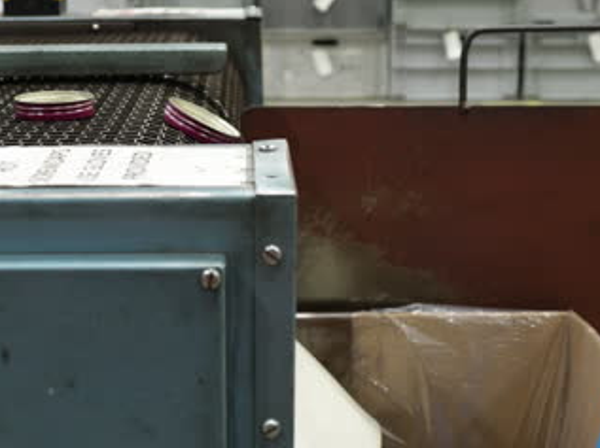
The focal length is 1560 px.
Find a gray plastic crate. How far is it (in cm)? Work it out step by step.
Pixel: (443, 72)
Opposite edges: (392, 63), (515, 70)
Size in pixels = √((515 − 392)² + (70 − 63)²) = 123 px
True size ≈ 38.2 cm
Depth = focal length × true size ÷ size in pixels = 1560 × 38.2 ÷ 123 = 484.5 cm
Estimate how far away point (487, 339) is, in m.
3.05
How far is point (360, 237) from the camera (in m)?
3.15
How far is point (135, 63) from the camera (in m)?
2.40
